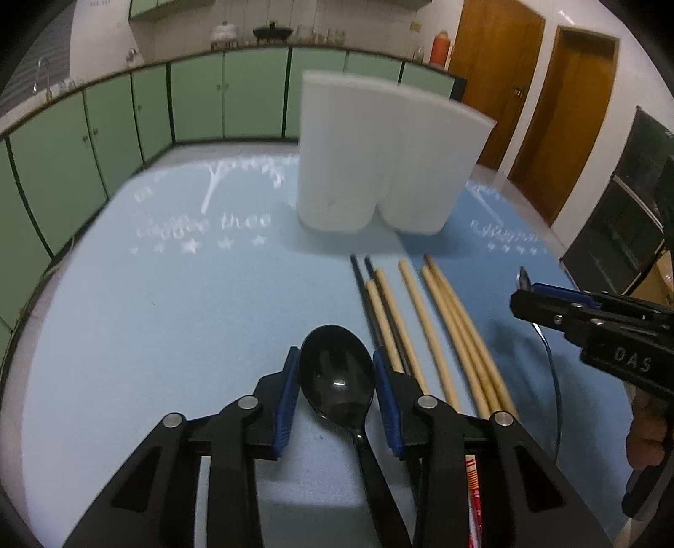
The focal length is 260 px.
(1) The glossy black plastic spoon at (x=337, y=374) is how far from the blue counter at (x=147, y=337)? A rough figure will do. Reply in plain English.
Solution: Approximately 120 millimetres.
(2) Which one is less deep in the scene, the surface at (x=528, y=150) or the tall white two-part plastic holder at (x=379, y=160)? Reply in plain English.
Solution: The tall white two-part plastic holder at (x=379, y=160).
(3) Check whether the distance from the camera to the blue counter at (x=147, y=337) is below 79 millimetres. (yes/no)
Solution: No.
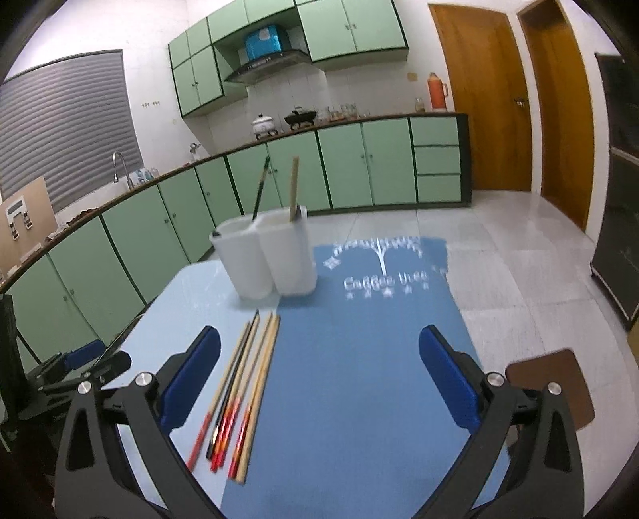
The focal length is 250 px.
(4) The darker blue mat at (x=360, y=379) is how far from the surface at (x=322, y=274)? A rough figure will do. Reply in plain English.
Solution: Approximately 215 millimetres.
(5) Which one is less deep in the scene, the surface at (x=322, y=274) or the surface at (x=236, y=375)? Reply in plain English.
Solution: The surface at (x=236, y=375).
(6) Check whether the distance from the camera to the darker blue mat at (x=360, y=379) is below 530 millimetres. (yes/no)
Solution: Yes.
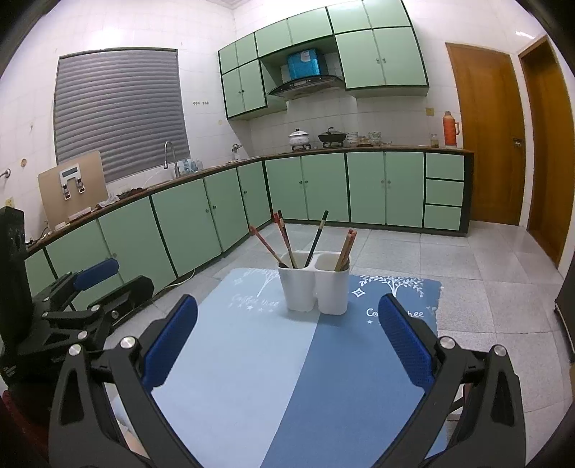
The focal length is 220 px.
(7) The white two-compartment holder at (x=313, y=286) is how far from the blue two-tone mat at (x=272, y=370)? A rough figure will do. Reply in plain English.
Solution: Approximately 193 millimetres.
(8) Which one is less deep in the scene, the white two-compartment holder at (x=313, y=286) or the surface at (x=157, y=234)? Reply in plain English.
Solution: The white two-compartment holder at (x=313, y=286).
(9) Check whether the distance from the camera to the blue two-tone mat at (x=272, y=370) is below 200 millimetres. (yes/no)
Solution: No.
